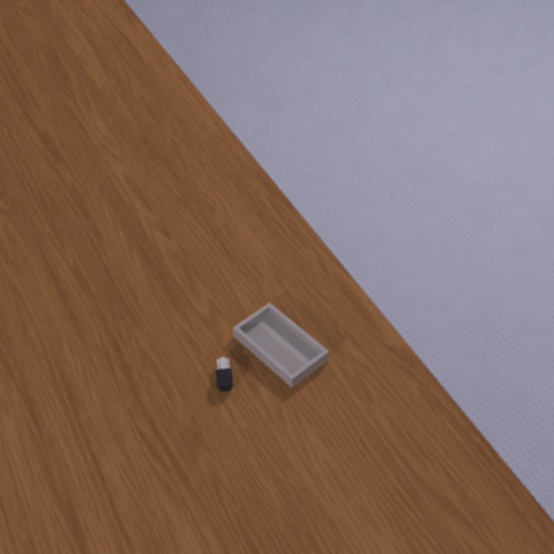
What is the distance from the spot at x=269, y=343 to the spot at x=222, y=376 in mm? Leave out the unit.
66

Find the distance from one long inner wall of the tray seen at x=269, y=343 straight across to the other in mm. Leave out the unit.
41

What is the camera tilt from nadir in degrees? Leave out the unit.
44

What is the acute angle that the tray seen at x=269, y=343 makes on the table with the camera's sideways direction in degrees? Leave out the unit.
48

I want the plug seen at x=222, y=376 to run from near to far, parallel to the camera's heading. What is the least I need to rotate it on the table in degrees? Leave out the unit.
5

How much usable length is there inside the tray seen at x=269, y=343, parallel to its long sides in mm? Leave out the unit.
80

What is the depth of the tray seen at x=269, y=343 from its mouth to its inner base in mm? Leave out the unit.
9

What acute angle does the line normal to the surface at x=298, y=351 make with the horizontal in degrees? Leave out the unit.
90

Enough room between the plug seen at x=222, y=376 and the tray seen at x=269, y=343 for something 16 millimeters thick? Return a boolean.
True

